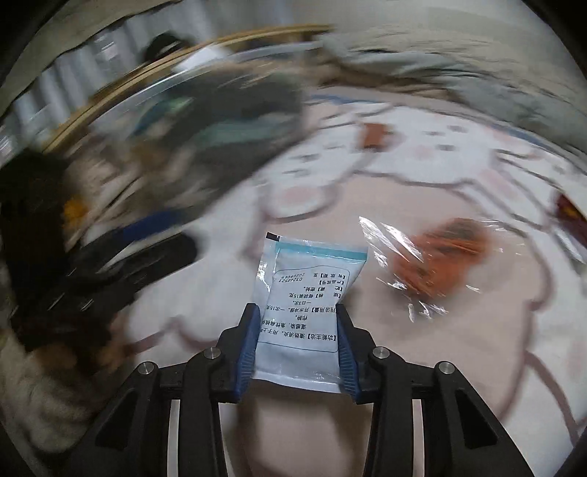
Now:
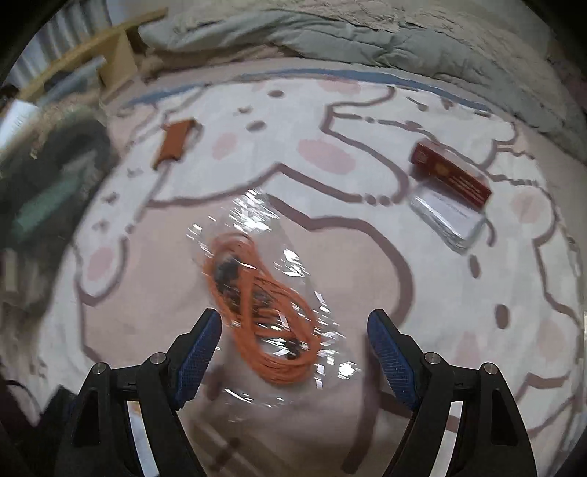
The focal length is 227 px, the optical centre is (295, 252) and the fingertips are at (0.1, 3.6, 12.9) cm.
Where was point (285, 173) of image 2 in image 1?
[473, 186]
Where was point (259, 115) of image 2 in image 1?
[447, 140]
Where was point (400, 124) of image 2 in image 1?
[543, 178]
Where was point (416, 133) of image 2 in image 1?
[554, 188]
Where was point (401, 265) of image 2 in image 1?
[549, 271]
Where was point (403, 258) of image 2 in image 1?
[550, 267]
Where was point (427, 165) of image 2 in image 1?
[563, 208]
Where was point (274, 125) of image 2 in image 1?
[460, 151]
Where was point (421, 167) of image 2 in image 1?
[559, 209]
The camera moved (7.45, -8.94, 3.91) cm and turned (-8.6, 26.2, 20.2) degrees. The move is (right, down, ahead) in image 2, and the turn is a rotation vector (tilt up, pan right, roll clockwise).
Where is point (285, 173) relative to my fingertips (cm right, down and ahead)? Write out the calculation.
Match in image 1: (473, 186)
Lens distortion: too large to triangulate
Depth by eye ~ 21.0 cm
Right of the camera ~ -1.0 cm
Down from the camera ~ -7.7 cm
Offset = (right, down, depth) - fingertips = (-1.0, -7.7, 21.0) - (0.1, 3.6, 12.9) = (-1.1, -11.3, 8.1) cm
Between the fingers? no
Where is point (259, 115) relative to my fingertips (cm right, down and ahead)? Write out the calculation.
Match in image 1: (447, 140)
Lens distortion: too large to triangulate
Depth by eye ~ 26.1 cm
Right of the camera ~ -4.8 cm
Down from the camera ~ -18.3 cm
Offset = (right, down, depth) - fingertips = (-4.8, -18.3, 26.1) - (0.1, 3.6, 12.9) = (-4.9, -21.9, 13.2) cm
Between the fingers? no
